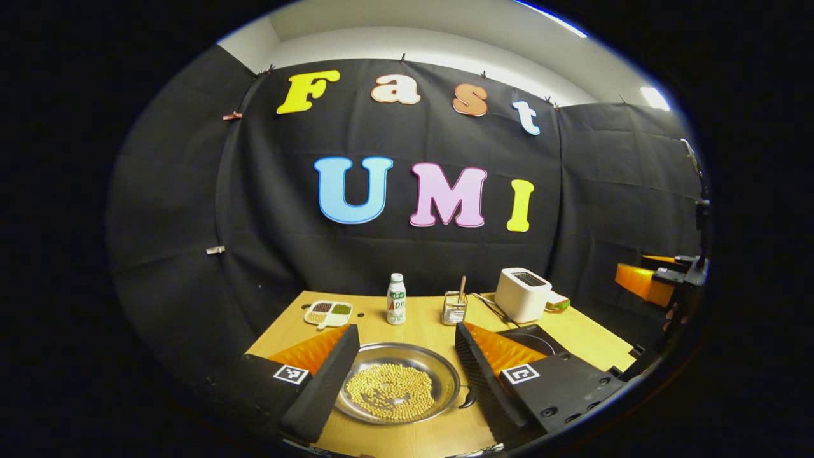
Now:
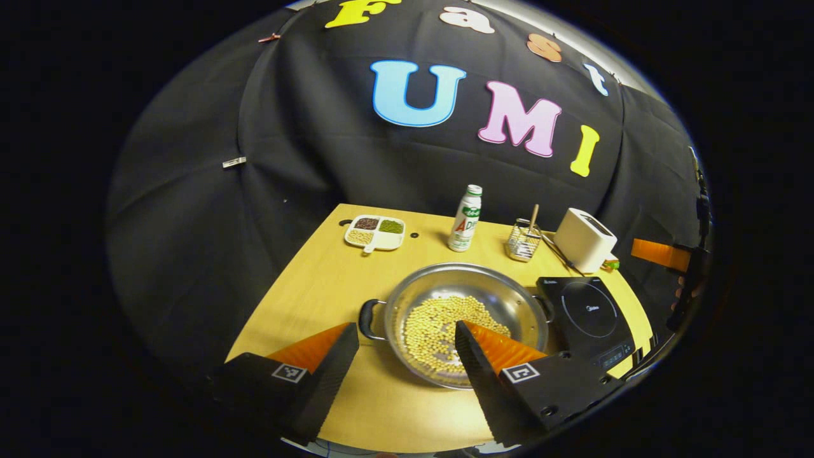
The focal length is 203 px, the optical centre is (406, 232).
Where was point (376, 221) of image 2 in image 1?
[330, 305]
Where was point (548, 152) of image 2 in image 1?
[479, 221]
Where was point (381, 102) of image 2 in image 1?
[326, 203]
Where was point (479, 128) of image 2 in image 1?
[410, 214]
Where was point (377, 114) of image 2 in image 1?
[324, 215]
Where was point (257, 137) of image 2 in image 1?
[232, 229]
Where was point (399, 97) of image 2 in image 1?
[340, 196]
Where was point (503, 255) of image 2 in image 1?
[438, 322]
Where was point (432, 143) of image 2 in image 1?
[371, 236]
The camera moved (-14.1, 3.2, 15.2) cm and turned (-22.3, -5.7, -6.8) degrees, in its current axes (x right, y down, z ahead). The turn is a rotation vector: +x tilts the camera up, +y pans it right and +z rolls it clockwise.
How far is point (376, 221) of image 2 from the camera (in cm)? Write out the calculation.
Same point in image 1: (330, 305)
Lens distortion: too large to triangulate
Estimated depth ≈ 61.7 cm
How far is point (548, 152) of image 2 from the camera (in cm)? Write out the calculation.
Same point in image 1: (479, 221)
Lens distortion: too large to triangulate
Estimated depth ≈ 63.9 cm
